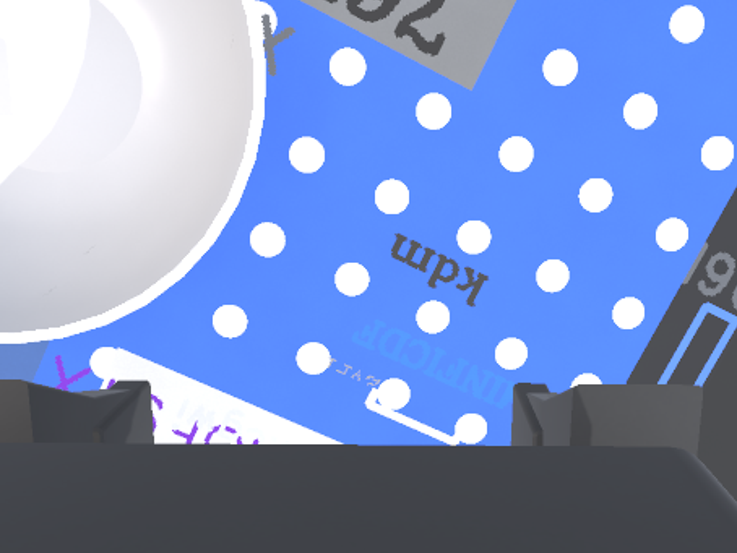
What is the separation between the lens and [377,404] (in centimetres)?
27.7

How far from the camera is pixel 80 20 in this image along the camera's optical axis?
248mm

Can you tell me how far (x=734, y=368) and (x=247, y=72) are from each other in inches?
7.63

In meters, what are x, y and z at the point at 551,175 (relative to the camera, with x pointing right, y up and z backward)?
(0.060, 0.033, -0.263)

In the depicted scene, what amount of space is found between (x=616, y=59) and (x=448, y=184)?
0.067 metres

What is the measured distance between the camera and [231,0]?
21.5cm

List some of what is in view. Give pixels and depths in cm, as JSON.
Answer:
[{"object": "bowl", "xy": [67, 117], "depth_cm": 25.3}]

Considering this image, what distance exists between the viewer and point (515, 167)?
0.262 metres

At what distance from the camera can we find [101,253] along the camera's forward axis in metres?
0.244

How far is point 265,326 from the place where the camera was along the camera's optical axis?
0.271 m

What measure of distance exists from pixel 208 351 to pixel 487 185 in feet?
0.356

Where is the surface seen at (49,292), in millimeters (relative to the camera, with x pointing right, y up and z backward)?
(-91, -5, -235)

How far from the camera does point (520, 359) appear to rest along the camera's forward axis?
10.82 inches

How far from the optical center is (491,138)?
0.855 feet

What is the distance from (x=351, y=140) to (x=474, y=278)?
0.201 feet
